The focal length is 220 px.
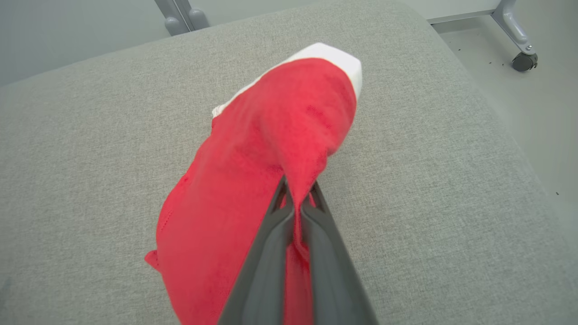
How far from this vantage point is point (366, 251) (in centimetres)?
15.8

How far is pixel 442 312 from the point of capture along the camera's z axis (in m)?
0.14

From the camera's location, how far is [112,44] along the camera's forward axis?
553mm

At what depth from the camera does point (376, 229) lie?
164 mm

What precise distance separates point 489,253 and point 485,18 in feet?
3.17

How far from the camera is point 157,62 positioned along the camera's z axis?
0.901 ft

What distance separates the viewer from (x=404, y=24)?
0.27m

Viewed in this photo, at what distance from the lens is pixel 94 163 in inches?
8.35

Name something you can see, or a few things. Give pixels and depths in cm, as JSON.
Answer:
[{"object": "caster wheel", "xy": [524, 61], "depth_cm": 60.3}]

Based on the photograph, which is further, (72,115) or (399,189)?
(72,115)

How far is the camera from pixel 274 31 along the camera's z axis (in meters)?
0.28

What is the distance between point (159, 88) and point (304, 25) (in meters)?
0.19

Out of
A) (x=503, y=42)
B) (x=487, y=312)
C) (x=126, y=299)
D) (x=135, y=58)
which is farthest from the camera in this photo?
(x=503, y=42)

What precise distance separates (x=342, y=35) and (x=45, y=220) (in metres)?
0.36

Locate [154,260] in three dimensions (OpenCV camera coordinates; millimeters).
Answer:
(-102, 76, 166)

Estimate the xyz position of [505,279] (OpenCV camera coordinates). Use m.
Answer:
(0.146, 0.080, 0.141)

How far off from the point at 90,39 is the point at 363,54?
0.67 metres

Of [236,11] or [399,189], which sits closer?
[399,189]
